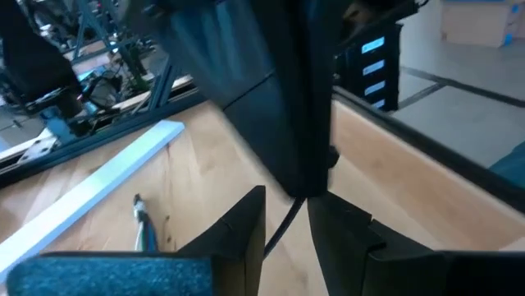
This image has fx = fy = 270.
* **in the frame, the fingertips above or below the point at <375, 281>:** above
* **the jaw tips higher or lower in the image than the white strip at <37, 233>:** higher
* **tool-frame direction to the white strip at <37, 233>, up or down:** down
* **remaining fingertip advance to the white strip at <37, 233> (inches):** 5.2
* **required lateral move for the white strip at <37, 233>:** left
